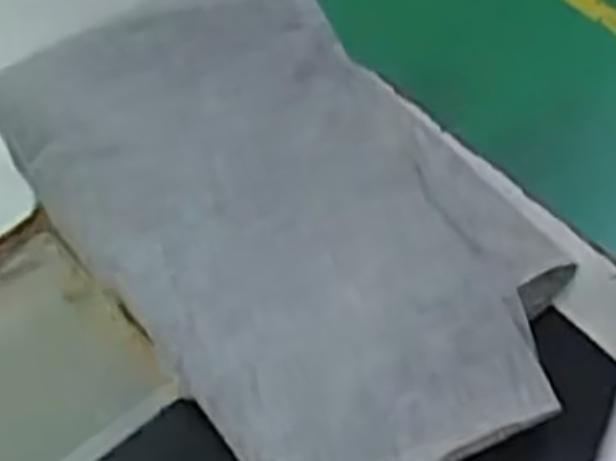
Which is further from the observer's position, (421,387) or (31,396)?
(31,396)

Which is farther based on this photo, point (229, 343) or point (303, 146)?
point (303, 146)

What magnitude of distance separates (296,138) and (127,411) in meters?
0.071

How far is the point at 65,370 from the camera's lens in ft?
0.822

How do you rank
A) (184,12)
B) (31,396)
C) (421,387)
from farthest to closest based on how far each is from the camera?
(184,12) → (31,396) → (421,387)

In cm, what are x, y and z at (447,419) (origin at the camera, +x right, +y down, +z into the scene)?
(2.7, 3.7, 22.2)

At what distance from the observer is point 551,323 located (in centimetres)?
24.3

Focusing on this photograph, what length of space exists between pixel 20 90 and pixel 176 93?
0.036 m

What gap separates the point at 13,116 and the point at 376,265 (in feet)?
0.299

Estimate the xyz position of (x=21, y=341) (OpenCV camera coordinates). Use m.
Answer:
(-0.062, 0.024, 0.258)

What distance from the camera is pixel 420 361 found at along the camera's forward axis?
0.743ft

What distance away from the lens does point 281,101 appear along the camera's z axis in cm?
26.9

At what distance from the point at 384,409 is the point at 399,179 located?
5.7 centimetres

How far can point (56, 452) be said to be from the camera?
0.239 metres

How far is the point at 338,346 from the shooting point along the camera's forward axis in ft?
0.747

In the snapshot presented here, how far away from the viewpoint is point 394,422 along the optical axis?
8.69 inches

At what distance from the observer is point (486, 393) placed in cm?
22.5

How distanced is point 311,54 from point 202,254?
0.062m

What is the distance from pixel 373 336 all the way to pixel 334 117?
62mm

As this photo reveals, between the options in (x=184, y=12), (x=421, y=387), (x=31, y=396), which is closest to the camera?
(x=421, y=387)

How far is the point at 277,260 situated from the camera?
243mm

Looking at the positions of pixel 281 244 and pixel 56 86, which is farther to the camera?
pixel 56 86

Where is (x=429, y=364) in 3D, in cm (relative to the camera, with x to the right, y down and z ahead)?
(2.4, 2.6, 22.7)
